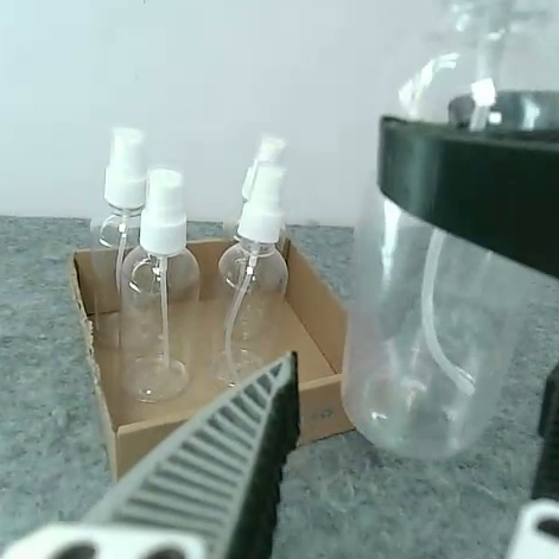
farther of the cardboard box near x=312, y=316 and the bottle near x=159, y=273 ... the cardboard box
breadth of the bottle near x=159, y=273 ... 4cm
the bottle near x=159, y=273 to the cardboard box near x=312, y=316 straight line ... 14cm
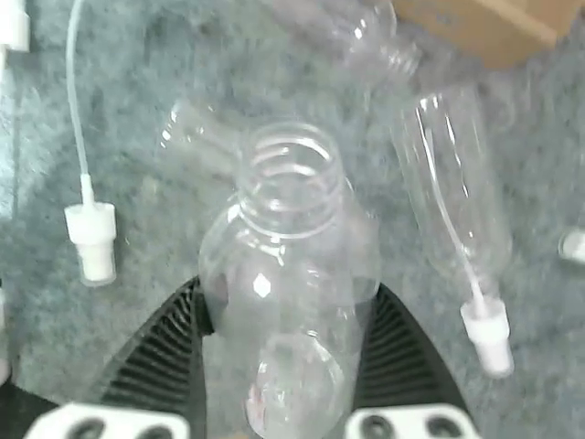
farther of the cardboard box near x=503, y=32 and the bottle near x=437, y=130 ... the bottle
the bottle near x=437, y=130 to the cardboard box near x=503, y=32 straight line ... 5cm
